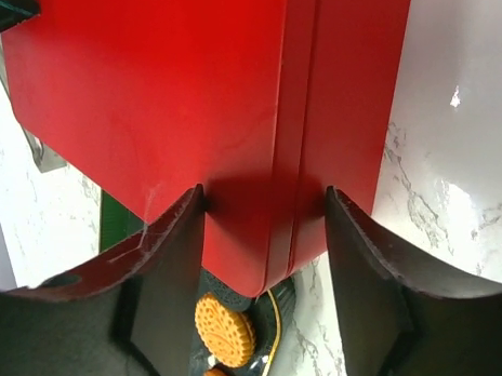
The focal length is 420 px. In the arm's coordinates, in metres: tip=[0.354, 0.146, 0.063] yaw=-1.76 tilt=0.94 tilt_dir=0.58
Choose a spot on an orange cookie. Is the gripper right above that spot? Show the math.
Orange cookie: at (225, 331)
Where the gripper would land: (265, 199)
Gap right in the image: about -0.074 m
Gap up in the image: about -0.119 m
Image right, in the arm's axes = (cos(yaw), sin(yaw)) = (cos(-1.76), sin(-1.76)) = (-0.188, -0.982)
Image up, in the arm's axes = (-sin(yaw), cos(yaw)) = (0.982, -0.188)
Move = gap right * image right + gap up * image up = -0.074 * (-0.188, -0.982) + (-0.119) * (0.982, -0.188) = (-0.103, 0.095) m
Target = tip + move = (0.354, 0.146) + (-0.103, 0.095) = (0.251, 0.241) m
Distance to move = sqrt((-0.103)^2 + 0.095^2) = 0.140 m
Lined up (within 0.02 m)? 0.140 >= 0.02, so no
